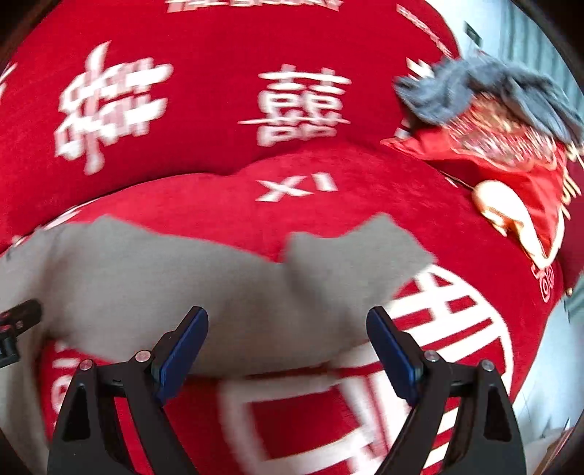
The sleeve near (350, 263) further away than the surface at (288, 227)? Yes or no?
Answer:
No.
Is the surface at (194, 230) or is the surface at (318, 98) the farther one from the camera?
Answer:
The surface at (318, 98).
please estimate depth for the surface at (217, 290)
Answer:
17.0 centimetres.
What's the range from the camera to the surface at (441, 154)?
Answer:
31.8 centimetres.
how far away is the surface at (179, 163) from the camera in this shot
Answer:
31.0 centimetres.
